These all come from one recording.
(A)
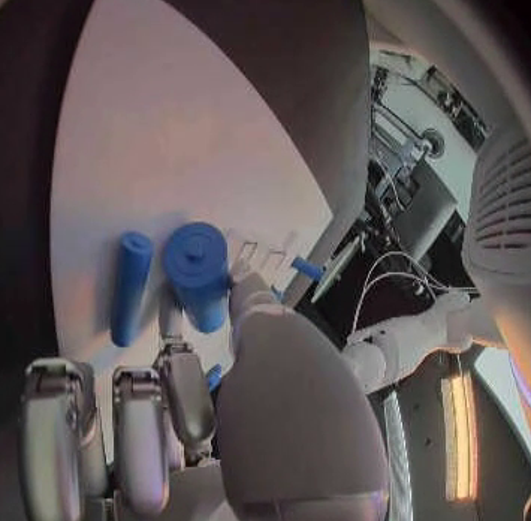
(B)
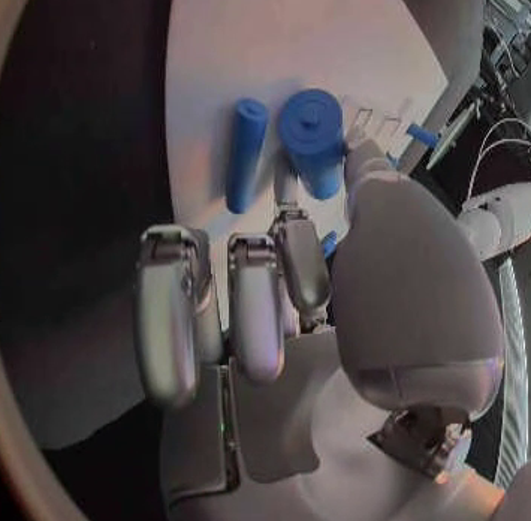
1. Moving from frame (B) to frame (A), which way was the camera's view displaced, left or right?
Right.
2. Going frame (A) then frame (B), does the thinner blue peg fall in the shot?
No.
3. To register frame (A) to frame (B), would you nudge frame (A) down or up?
Up.
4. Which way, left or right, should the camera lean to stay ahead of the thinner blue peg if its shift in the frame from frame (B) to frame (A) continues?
Left.
